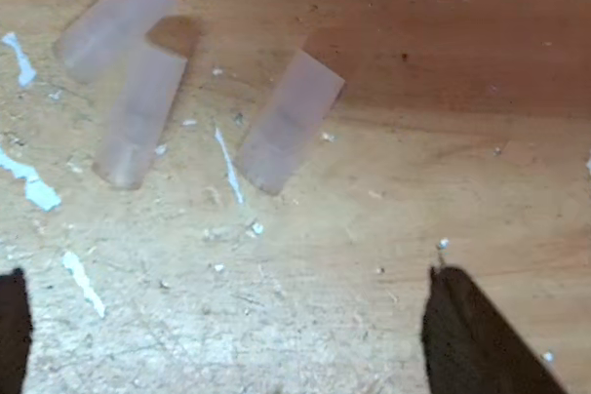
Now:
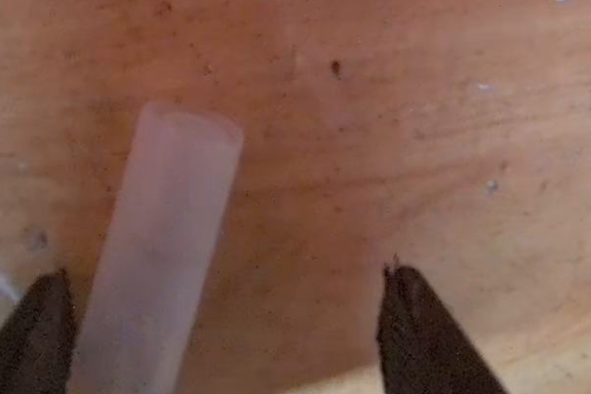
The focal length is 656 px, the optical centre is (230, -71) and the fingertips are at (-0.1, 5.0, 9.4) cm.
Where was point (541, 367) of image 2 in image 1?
[528, 283]
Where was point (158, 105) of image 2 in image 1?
[304, 57]
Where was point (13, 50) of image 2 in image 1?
[238, 15]
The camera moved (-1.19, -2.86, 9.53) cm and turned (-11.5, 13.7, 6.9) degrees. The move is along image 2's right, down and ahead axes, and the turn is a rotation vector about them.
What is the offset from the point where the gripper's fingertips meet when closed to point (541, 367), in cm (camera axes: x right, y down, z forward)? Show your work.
Match in image 1: (528, 283)
Lens distortion: small
With the camera's turn undone = (528, 283) rotated by (11.5, -13.7, -6.9) degrees = (366, 85)
Parallax in y = 85 - 367 = -282 px
Pixels from centre = 85 - (-71) = 156 px
Depth = (focal length · move down - pixels from centre · move ahead) / parallax = (656 · (-2.86) - 156 · 9.53) / (-282) = (-1876.16 - 1486.68) / (-282) = -3362.84 / (-282) = 11.9 cm
Right of the camera ≈ 5.7 cm
Down from the camera ≈ 7.4 cm
Offset = (right, down, depth) - fingertips = (5.7, 7.4, 11.9) - (-0.1, 5.0, 9.4) = (5.8, 2.4, 2.5) cm
Would the fingertips close on that exact spot? no
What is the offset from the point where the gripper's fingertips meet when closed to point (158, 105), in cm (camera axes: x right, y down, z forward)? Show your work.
Match in image 1: (304, 57)
Lens distortion: small
With the camera's turn undone = (304, 57) rotated by (11.5, -13.7, -6.9) degrees = (153, -77)
Parallax in y = -77 - 105 = -182 px
Pixels from centre = -77 - (-71) = -6 px
Depth = (focal length · move down - pixels from centre · move ahead) / parallax = (656 · (-2.86) - (-6) · 9.53) / (-182) = (-1876.16 - (-57.18)) / (-182) = -1818.98 / (-182) = 10.0 cm
Right of the camera ≈ -1.1 cm
Down from the camera ≈ 2.5 cm
Offset = (right, down, depth) - fingertips = (-1.1, 2.5, 10.0) - (-0.1, 5.0, 9.4) = (-1.0, -2.5, 0.6) cm
Would the fingertips close on that exact spot? no
